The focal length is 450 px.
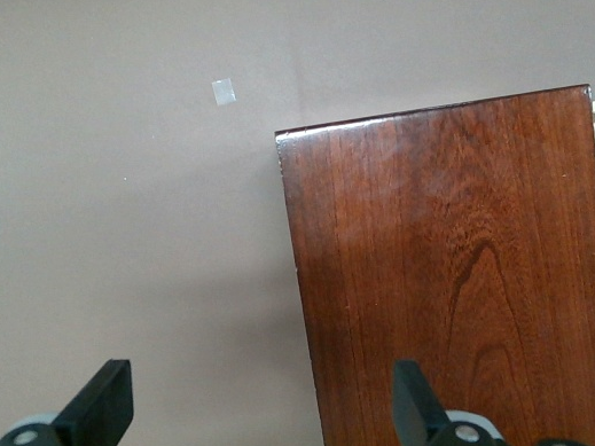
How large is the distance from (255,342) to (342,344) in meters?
0.24

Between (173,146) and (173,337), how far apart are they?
24.9 cm

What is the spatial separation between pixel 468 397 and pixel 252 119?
38.2 centimetres

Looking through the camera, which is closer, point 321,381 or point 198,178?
point 321,381

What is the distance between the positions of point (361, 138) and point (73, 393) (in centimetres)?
51.5

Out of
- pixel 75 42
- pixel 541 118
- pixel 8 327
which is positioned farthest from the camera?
pixel 8 327

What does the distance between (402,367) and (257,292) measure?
1.471ft

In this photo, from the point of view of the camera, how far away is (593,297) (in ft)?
1.23

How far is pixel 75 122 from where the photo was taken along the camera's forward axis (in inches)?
21.50

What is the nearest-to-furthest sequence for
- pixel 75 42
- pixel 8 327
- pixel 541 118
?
pixel 541 118, pixel 75 42, pixel 8 327

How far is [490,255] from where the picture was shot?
36.9 cm

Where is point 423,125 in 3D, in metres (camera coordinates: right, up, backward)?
(0.100, 0.078, -0.353)

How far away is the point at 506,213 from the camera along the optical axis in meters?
0.36

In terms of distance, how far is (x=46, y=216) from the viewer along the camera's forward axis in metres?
0.56

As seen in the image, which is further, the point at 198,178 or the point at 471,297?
the point at 198,178

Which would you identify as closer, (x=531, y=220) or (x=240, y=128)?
(x=531, y=220)

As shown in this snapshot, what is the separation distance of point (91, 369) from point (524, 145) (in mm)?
572

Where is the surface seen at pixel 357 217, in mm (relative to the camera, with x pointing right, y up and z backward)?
(48, 5, -361)

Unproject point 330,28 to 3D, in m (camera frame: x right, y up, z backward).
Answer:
(0.041, 0.241, -0.540)

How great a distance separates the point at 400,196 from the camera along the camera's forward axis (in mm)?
360

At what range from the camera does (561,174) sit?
36.2 centimetres

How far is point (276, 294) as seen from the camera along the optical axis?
1.906 ft

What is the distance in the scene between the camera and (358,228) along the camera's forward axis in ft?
1.19
